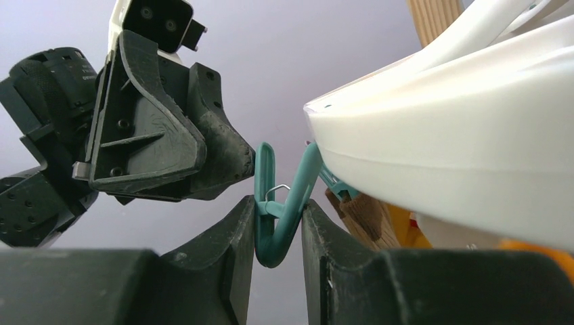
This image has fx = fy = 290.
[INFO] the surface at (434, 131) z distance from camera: 3.2 in.
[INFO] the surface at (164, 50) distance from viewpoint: 9.0 in.
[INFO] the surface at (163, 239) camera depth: 24.3 in.
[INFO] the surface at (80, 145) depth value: 9.5 in.
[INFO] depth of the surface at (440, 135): 3.1 in.
